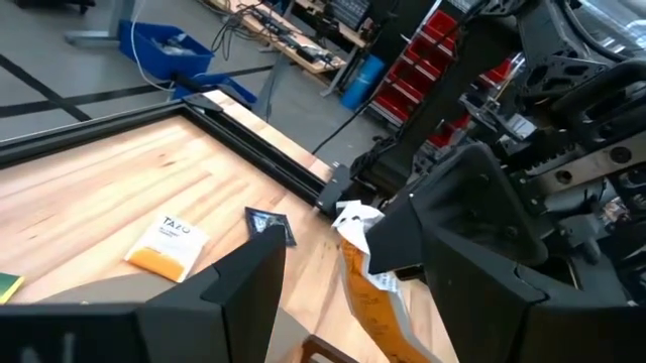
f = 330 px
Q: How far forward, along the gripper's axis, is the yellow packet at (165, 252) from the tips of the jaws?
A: Approximately 9.0 inches.
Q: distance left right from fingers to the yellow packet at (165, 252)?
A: Just about 7.7 inches left.
